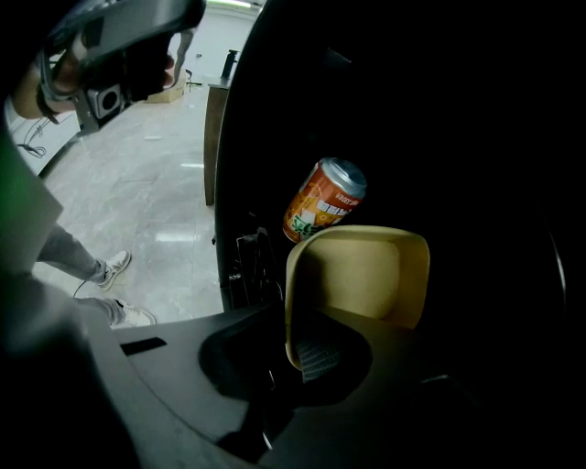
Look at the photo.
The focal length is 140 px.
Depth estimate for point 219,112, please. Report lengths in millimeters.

429 mm

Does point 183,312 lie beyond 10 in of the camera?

Yes

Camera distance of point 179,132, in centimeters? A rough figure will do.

117 cm

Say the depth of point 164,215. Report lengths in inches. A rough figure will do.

28 in

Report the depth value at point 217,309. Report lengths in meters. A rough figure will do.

0.62 m

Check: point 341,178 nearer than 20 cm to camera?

Yes

